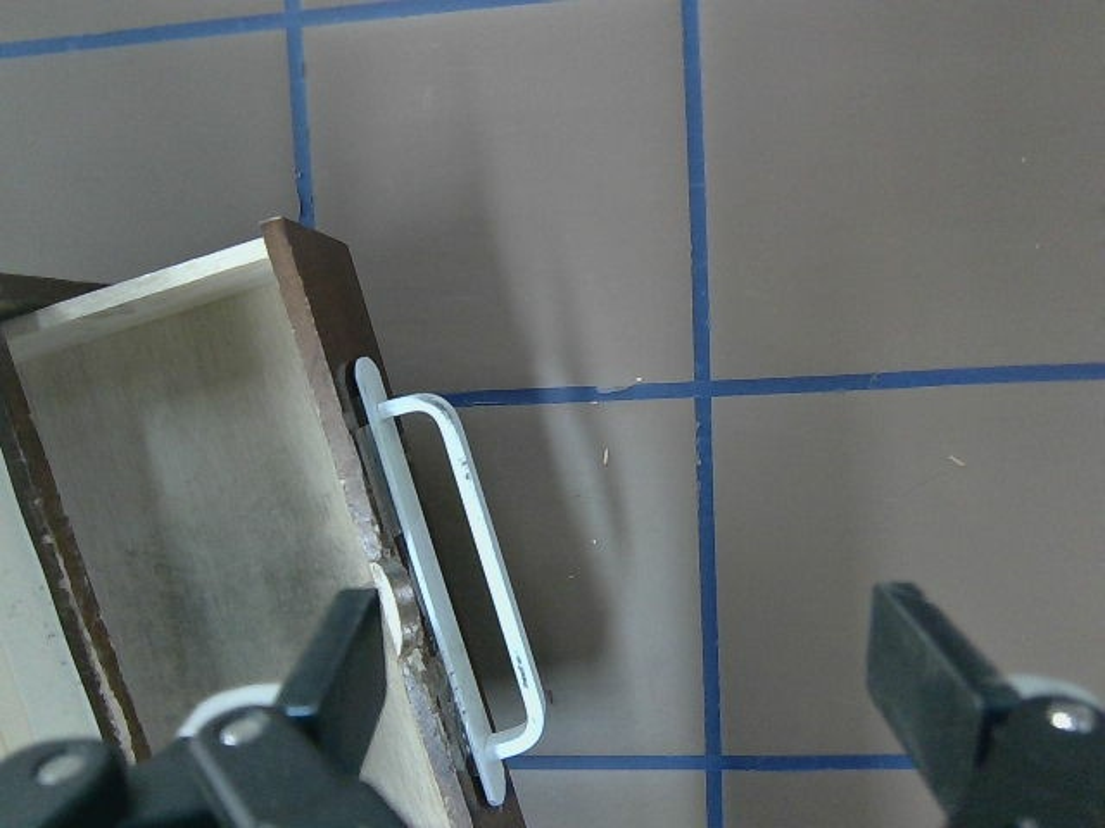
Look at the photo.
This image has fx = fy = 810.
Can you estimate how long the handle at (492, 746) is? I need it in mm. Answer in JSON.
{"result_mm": 160}
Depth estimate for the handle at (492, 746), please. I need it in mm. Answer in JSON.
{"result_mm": 348}
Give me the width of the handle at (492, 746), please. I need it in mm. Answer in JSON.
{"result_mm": 35}
